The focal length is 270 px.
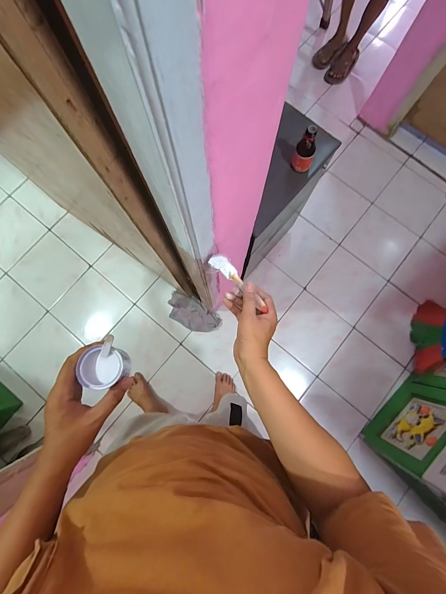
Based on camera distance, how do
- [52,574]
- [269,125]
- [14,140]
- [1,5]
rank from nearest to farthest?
[1,5]
[52,574]
[269,125]
[14,140]

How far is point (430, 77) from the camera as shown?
3.904 feet

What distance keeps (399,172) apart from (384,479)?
59.44 inches

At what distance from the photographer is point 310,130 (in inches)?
26.93

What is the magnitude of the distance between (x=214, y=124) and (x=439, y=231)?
169.3 centimetres

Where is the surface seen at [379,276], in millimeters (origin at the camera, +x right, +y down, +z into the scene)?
(781, -102, 1365)

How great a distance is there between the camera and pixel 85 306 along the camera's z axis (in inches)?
53.47

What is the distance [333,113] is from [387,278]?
3.173 ft

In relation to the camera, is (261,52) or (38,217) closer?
(261,52)

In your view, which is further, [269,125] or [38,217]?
[38,217]

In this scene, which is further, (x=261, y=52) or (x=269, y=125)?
(x=269, y=125)

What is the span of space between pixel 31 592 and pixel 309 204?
4.842ft

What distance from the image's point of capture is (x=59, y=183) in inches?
54.42

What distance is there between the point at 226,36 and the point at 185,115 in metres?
0.058

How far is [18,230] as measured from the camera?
137.3 centimetres

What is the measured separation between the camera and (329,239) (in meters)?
1.408

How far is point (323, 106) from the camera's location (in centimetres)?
154.3

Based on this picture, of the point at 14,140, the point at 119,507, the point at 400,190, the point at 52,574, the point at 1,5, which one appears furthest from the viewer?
the point at 400,190

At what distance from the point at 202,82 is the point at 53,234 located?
1.466 m

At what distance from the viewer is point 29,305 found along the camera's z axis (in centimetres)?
135.3

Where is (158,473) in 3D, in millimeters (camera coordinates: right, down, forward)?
(-75, 206, 319)

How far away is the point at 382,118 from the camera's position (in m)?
1.398

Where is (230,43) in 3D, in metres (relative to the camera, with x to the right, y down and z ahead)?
(0.006, -0.189, 0.205)
